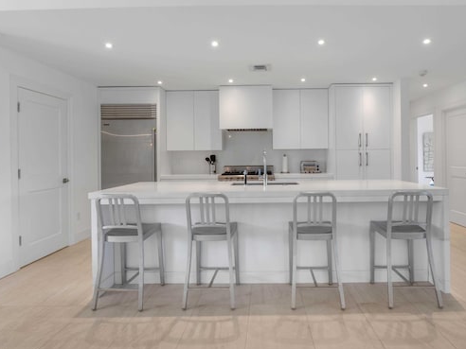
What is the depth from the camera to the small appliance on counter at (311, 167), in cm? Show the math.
Opposite edges: (300, 167), (320, 167)
True span across the line of sight ~ 35.5 cm
Span in the image = 320 - 300 = 20 px
Focal length ~ 330 px
Depth = focal length * true span / span in the image = 330 * 35.5 / 20 = 585.8 cm
